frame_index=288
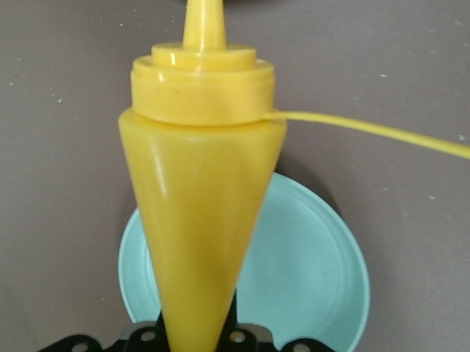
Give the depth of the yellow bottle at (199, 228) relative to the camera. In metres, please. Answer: 0.099 metres
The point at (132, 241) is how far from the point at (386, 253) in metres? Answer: 0.201 metres
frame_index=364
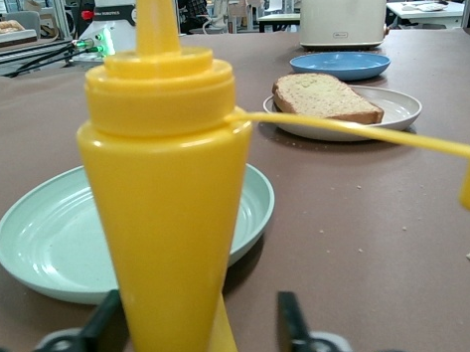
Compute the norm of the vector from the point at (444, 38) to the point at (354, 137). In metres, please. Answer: 1.007 metres
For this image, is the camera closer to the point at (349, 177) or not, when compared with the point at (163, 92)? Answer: Nope
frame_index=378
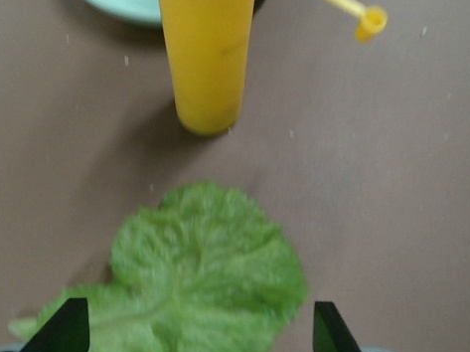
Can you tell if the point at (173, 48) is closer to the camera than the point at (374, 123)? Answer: Yep
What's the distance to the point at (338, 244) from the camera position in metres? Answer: 0.255 metres
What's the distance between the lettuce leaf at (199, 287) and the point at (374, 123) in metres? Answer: 0.175 metres
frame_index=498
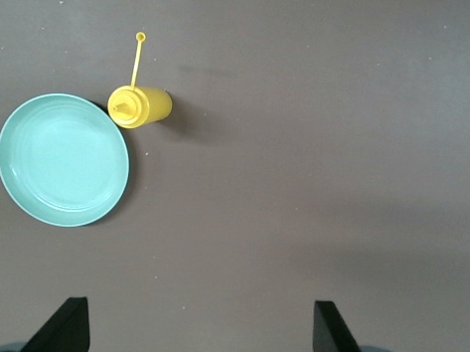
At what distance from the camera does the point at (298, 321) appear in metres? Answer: 0.624 metres
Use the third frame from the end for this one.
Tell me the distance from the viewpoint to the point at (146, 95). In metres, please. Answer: 0.083 metres
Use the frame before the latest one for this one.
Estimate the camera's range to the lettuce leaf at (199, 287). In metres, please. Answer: 0.230 metres
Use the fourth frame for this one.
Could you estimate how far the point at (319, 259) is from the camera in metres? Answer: 0.602 metres
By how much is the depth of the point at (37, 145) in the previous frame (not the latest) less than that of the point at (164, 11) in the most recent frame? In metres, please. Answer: 0.272 metres
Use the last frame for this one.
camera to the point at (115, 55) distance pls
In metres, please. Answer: 0.553 metres
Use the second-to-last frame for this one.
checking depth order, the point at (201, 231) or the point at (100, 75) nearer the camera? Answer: The point at (201, 231)
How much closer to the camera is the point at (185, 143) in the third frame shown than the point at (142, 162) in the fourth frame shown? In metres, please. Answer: 0.309 metres
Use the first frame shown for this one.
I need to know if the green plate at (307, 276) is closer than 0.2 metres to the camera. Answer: Nope
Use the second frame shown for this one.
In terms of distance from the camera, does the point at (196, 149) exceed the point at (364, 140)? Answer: Nope
